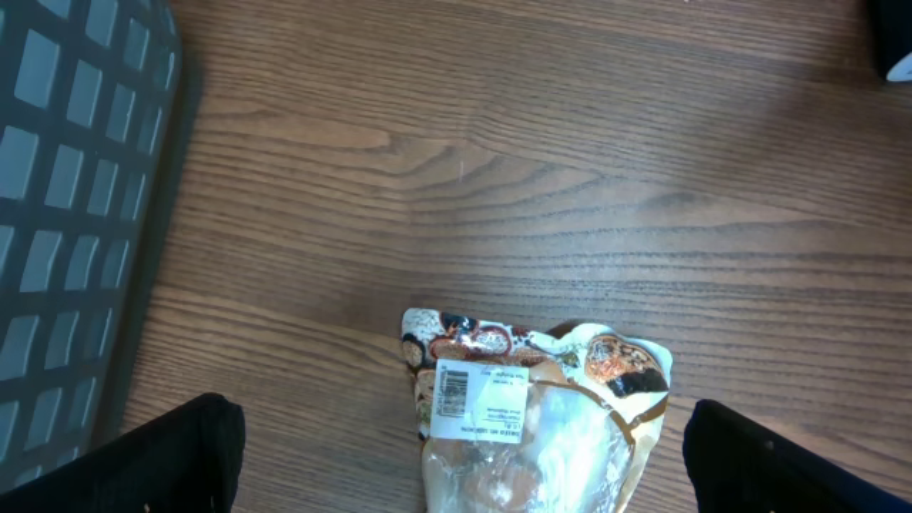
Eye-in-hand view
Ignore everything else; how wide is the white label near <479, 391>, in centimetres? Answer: about 4.8 centimetres
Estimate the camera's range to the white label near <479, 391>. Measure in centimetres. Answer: about 24.2 centimetres
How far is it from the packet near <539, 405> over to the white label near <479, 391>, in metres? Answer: about 0.033 metres
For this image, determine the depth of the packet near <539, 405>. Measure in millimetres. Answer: about 246 millimetres
